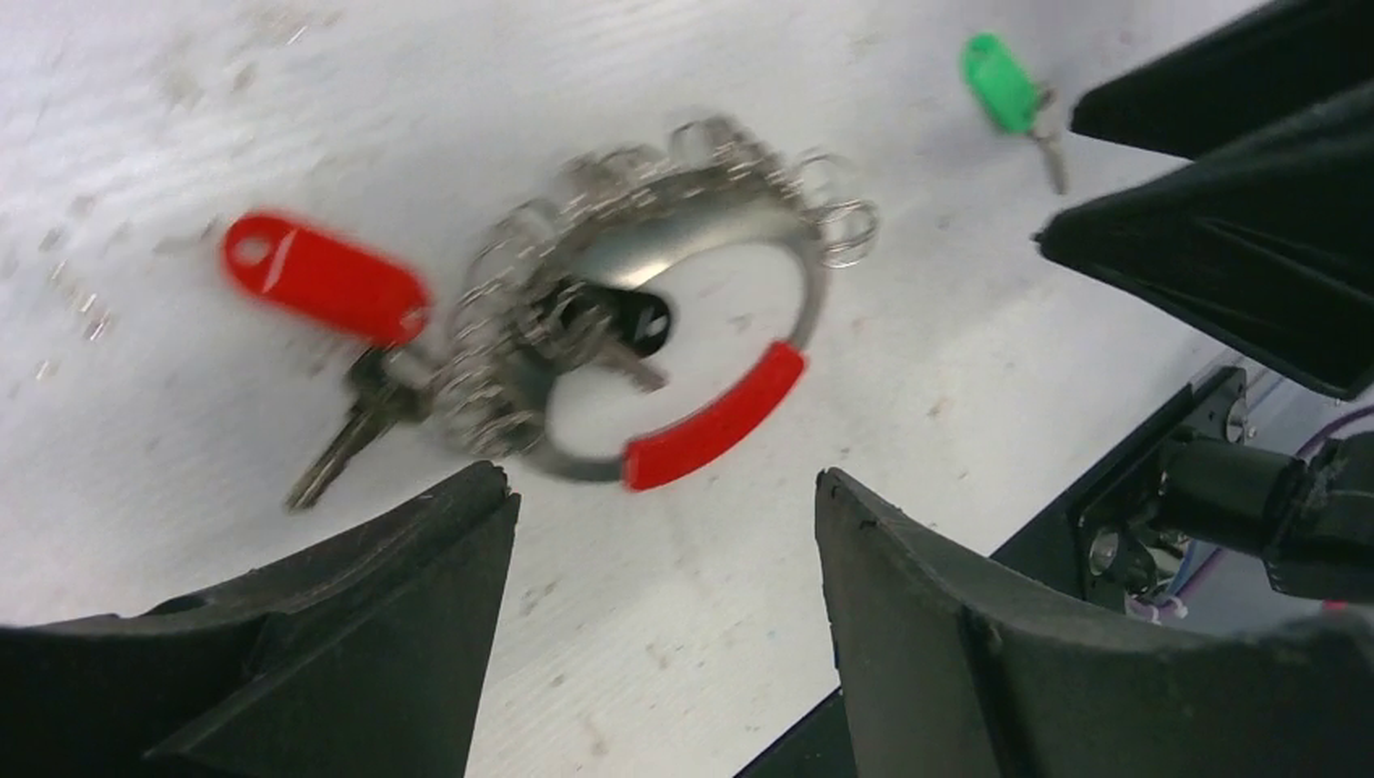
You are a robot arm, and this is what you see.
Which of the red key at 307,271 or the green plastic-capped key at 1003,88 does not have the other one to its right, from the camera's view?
The green plastic-capped key.
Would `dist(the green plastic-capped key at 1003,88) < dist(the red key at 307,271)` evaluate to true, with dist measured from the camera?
No.
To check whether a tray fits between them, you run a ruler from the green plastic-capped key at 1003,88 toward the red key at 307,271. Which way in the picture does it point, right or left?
Left.
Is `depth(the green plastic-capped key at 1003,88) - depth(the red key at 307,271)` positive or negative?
Positive.
